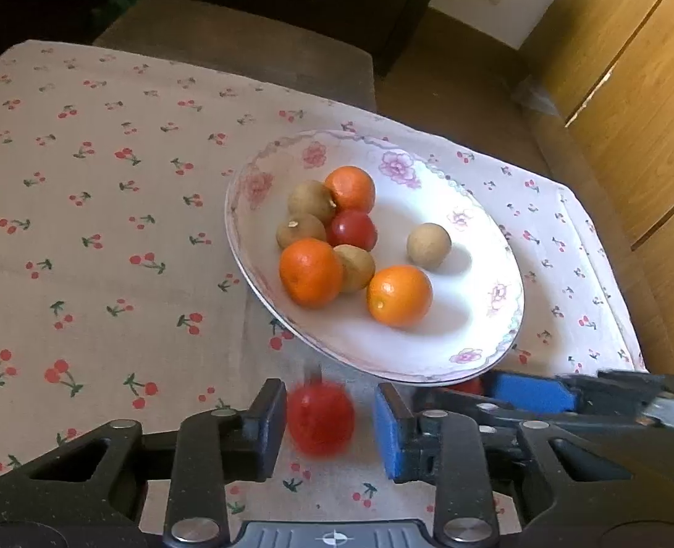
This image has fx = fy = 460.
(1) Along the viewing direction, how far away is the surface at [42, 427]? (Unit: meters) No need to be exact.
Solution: 0.16 meters
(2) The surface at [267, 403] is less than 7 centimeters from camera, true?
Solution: no
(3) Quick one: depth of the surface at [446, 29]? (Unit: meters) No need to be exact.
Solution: 1.24 meters
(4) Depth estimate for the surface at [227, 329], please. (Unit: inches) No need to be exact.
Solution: 9 inches
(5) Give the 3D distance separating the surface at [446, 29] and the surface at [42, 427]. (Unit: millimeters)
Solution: 1426 millimeters
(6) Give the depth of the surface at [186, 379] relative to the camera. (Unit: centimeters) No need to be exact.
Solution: 20 centimeters
